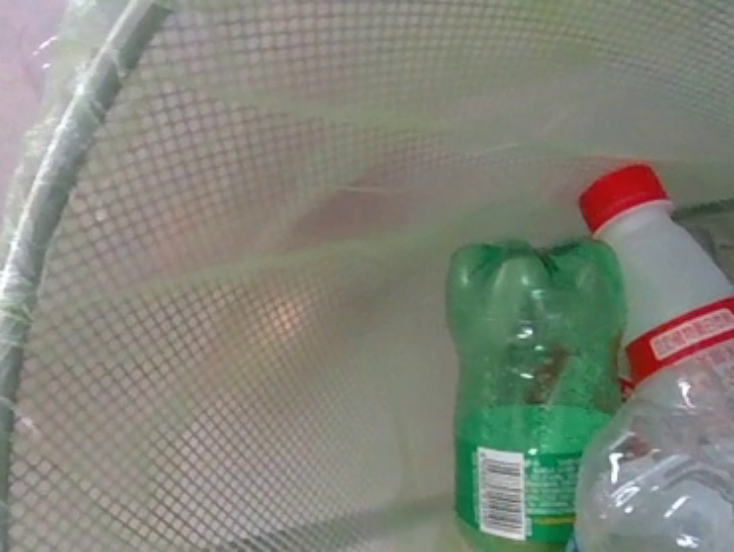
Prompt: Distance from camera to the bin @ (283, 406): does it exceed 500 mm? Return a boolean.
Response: False

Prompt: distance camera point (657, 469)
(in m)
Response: Approximately 0.193 m.

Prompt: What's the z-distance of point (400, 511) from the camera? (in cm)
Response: Approximately 28.3 cm.

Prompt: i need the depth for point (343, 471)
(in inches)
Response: Approximately 10.0 in.

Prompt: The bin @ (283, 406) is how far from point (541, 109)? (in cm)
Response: Approximately 11.5 cm.

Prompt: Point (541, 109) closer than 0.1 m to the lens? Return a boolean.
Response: False

